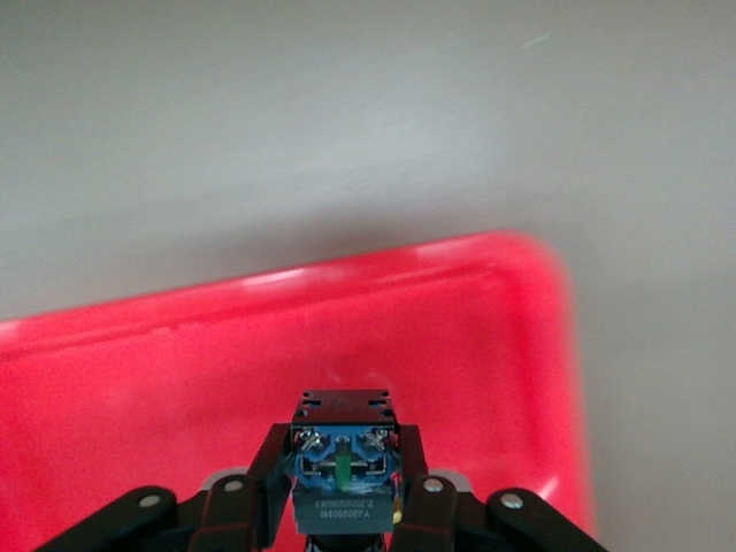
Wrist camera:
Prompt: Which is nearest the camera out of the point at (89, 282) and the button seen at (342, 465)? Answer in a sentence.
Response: Between the point at (89, 282) and the button seen at (342, 465), the one closer to the camera is the button seen at (342, 465).

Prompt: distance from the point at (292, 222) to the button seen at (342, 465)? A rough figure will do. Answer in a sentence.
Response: The distance of the point at (292, 222) from the button seen at (342, 465) is about 13 cm.

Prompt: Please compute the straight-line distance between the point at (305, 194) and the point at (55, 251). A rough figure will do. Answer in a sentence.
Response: The 3D distance between the point at (305, 194) and the point at (55, 251) comes to 13 cm.

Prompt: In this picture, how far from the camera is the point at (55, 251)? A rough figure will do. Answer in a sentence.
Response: The range from the camera to the point at (55, 251) is 23 cm.

